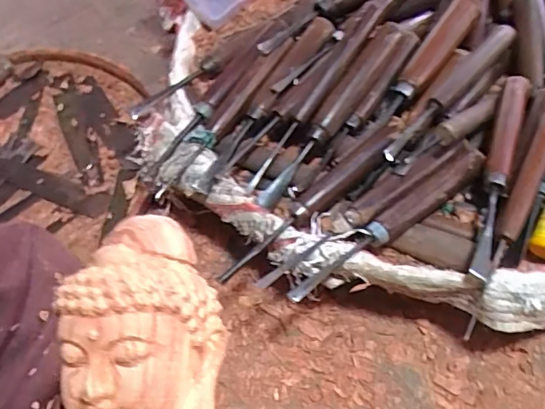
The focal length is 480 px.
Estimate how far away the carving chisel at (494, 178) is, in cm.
33.3
